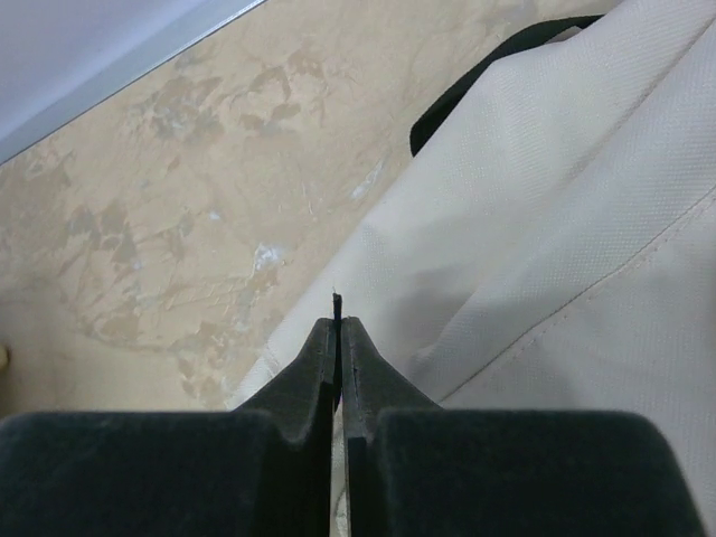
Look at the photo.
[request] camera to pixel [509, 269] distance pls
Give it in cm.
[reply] ~17.2 cm.
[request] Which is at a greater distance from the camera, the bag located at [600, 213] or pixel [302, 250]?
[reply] Pixel [302, 250].
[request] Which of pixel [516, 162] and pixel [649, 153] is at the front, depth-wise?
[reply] Pixel [649, 153].
